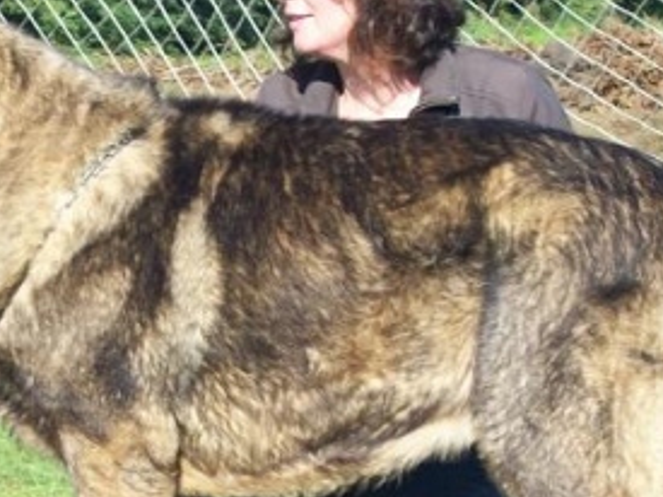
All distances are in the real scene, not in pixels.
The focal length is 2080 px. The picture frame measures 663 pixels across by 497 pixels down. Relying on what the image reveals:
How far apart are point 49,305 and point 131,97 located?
0.57 meters

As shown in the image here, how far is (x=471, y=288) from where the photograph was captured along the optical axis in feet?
15.3

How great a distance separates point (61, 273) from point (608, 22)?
8.39 metres

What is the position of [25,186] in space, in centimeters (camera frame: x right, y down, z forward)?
(-72, -14, 485)

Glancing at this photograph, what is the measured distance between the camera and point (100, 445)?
478cm

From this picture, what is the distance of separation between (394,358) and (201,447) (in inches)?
20.0

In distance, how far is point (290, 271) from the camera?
4787 mm

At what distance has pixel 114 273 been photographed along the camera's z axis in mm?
4781

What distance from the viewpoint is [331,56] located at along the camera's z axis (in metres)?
5.74

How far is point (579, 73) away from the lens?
14015 mm

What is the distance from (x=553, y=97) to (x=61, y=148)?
1.45 meters

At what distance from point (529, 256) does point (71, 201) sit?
1.07m

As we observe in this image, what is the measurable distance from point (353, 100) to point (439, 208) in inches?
45.3

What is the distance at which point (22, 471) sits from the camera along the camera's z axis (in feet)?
24.8

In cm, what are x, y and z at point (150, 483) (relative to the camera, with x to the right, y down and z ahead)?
(-42, 55, 480)

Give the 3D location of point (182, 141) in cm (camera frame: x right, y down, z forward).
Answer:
(-36, -26, 496)

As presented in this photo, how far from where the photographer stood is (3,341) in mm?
4838

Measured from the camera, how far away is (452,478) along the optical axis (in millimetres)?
5371
